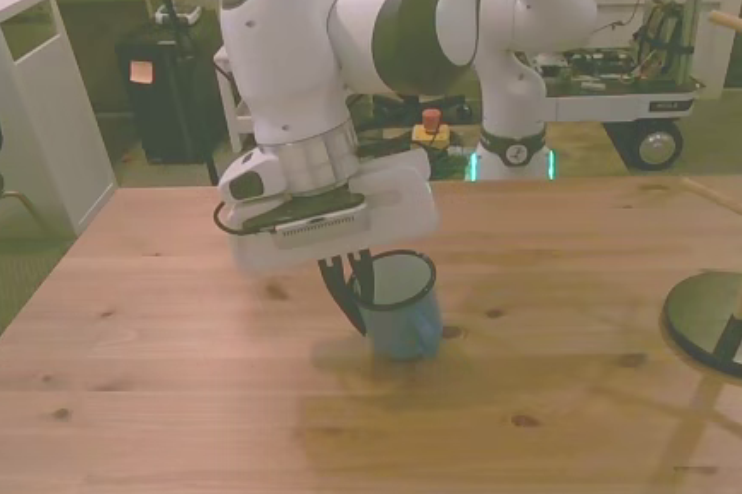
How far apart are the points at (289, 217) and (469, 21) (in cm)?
23.9
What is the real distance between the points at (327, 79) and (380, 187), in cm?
11.0
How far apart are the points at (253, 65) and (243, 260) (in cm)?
19.1
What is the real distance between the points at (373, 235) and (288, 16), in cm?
21.1
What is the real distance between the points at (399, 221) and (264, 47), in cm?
19.8
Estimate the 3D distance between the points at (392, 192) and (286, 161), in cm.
10.3
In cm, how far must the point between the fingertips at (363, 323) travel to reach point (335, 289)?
5.5
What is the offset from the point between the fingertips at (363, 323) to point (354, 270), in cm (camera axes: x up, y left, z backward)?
5.7, 0.5, 3.8
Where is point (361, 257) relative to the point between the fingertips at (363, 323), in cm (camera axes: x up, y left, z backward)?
7.1, -0.2, 4.4
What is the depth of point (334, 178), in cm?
59.0
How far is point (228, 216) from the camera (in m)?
0.615
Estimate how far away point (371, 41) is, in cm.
56.3
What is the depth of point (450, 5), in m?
0.552
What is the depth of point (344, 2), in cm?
59.3
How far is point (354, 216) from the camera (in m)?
0.628
